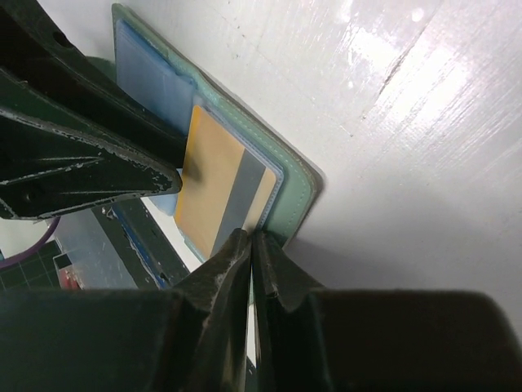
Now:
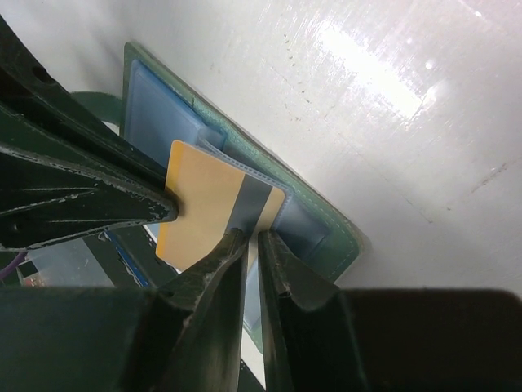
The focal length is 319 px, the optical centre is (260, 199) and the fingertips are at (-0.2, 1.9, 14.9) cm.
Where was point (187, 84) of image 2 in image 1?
[162, 37]
